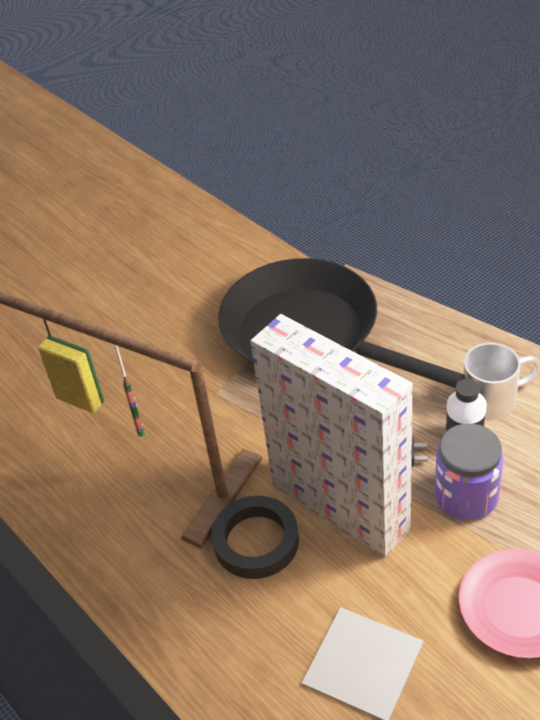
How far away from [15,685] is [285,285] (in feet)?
2.343

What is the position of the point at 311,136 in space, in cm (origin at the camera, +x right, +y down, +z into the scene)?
(12.3, -67.0, 304.8)

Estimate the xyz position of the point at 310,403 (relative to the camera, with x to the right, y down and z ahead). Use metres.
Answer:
(0.046, 0.049, 1.158)

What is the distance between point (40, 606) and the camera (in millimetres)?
676

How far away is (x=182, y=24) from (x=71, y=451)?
253.1cm

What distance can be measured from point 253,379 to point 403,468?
1.232 ft

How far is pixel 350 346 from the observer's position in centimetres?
152.3

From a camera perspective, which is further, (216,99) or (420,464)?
(216,99)

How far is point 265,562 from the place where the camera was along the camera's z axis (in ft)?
4.117

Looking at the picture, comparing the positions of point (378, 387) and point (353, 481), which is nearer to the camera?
point (378, 387)

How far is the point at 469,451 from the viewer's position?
4.078ft

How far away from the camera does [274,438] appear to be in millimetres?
1274

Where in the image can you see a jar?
[468, 471]

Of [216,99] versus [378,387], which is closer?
[378,387]

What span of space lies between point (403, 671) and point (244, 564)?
231 mm

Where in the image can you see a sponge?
(71, 373)

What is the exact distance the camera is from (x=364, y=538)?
127.6 cm

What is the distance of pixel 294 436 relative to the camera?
48.55 inches

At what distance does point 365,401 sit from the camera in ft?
3.551
